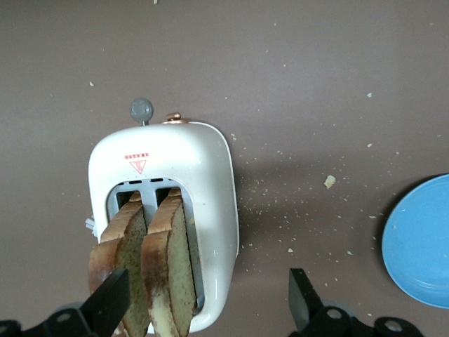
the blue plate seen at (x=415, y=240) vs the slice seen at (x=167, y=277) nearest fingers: The slice
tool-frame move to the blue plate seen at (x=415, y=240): Right: 28.6 cm; down: 5.8 cm; forward: 22.5 cm
